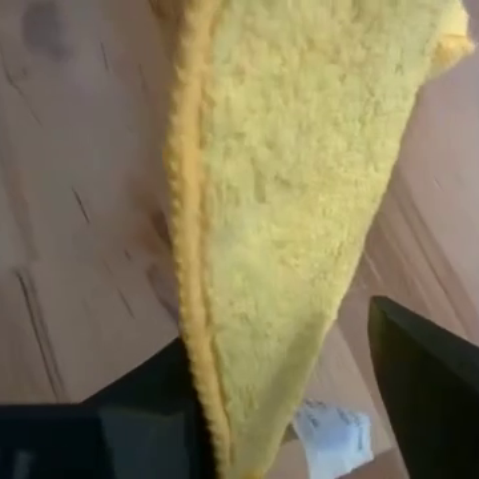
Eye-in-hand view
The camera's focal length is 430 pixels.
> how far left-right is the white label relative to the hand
1.1 cm right
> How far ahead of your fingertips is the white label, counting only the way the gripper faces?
1.5 cm
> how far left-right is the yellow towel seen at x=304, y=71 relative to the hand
0.4 cm left
